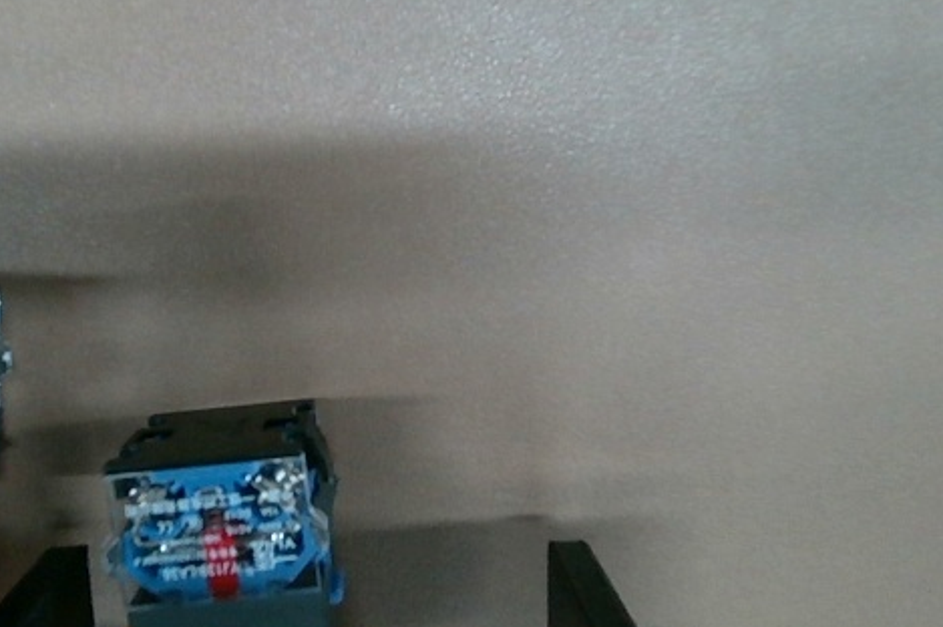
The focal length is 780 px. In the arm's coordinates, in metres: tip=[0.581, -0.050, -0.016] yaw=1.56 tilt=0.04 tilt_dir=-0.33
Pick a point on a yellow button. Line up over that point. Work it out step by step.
Yellow button: at (218, 545)
Going straight down, the gripper lands at: (318, 557)
Error right in the image ≈ -0.014 m
Error up in the image ≈ 0.020 m
Image right, in the arm's axes = (cos(yaw), sin(yaw)) = (cos(1.56), sin(1.56)) = (0.011, 1.000)
Image up, in the arm's axes = (-sin(yaw), cos(yaw)) = (-1.000, 0.011)
Move = error right × image right + error up × image up = -0.014 × (0.011, 1.000) + 0.020 × (-1.000, 0.011) = (-0.020, -0.014) m
Goal = tip + move = (0.581, -0.050) + (-0.020, -0.014) = (0.561, -0.064) m
Length of the move = √((-0.020)² + (-0.014)²) = 0.024 m
Lined up already (within 0.02 m)? 0.024 ≥ 0.02, so no
